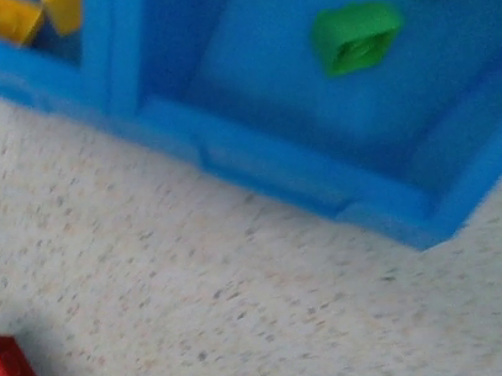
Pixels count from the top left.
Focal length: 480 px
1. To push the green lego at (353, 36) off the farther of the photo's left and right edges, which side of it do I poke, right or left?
right
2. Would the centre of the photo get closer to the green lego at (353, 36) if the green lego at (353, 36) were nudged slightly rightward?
no
